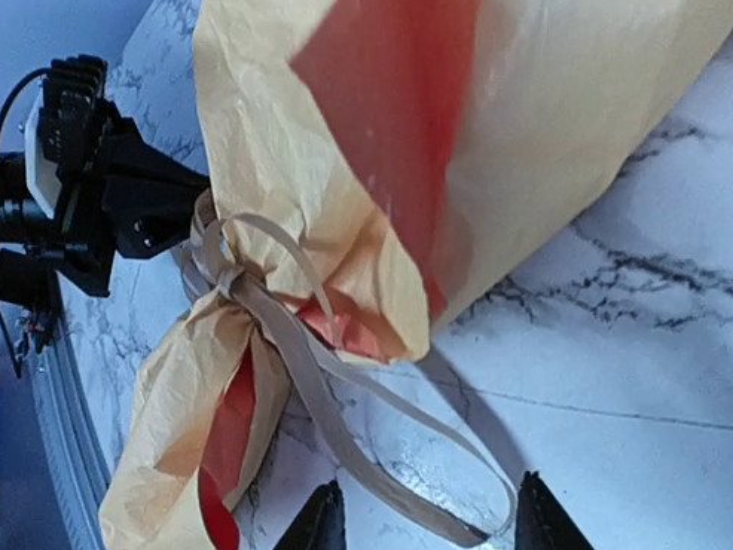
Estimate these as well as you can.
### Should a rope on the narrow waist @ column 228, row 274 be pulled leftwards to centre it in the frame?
No.

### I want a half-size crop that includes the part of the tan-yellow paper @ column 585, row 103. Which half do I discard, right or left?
Left.

